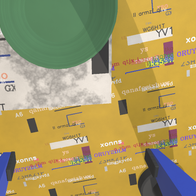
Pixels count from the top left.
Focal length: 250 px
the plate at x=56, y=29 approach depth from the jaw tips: 24.5 cm
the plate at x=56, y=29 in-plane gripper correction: left 1.7 cm; up 3.4 cm
